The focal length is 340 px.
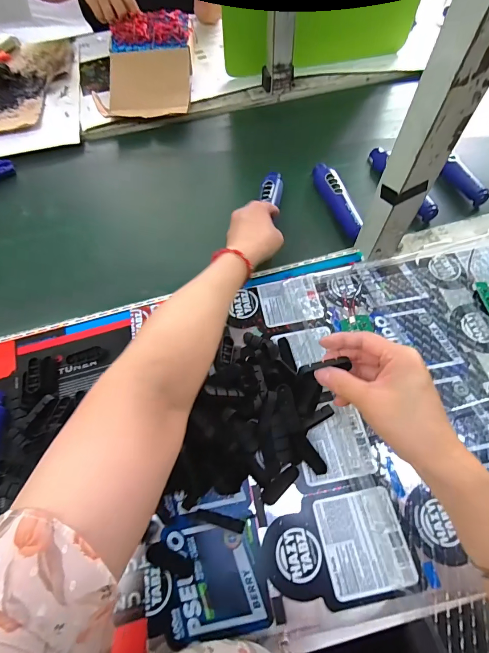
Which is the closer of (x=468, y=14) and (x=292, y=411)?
(x=468, y=14)

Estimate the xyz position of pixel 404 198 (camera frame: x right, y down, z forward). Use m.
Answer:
(0.179, -0.143, 0.379)

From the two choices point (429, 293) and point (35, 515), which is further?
point (429, 293)

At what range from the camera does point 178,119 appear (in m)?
0.69

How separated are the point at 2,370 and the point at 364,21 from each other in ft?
2.72

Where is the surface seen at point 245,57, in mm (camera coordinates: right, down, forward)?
(2, -552, 692)

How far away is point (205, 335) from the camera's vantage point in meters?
0.31

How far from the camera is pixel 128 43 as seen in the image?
708 mm

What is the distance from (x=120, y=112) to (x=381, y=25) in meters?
0.51

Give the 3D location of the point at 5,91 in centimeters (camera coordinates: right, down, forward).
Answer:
(-51.0, -50.0, 71.3)

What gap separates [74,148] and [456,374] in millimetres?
752

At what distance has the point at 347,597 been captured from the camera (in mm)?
307

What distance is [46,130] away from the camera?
2.145 feet

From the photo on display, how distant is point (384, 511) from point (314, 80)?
0.81 meters

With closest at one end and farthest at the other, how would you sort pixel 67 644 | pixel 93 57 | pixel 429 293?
pixel 67 644, pixel 429 293, pixel 93 57

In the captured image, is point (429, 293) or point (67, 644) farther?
point (429, 293)

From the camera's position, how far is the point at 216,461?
12.82 inches

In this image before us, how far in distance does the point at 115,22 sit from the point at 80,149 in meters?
0.31

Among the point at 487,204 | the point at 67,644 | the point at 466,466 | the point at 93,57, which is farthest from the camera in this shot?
the point at 93,57

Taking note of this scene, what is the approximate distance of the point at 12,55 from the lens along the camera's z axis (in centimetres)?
79.5

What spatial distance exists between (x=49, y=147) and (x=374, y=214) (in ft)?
2.00

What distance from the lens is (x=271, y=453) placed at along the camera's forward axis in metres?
0.35

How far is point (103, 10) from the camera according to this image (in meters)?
0.71
